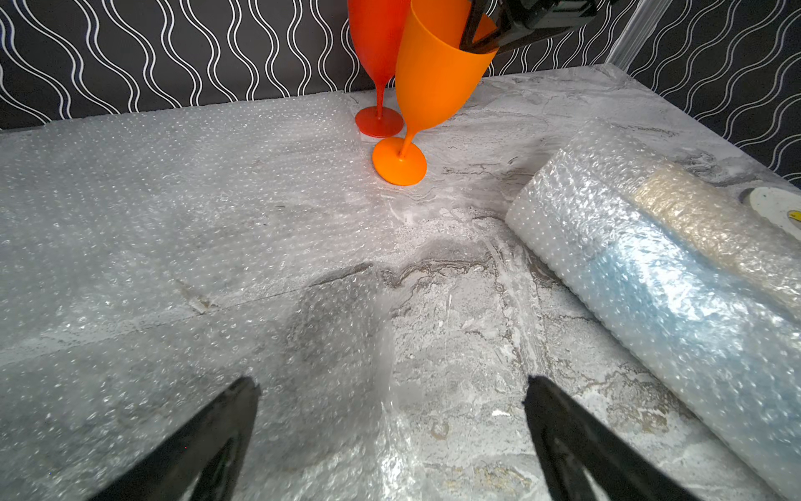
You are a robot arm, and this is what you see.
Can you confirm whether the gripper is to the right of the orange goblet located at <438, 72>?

No

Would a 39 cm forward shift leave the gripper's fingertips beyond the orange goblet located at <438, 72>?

Yes

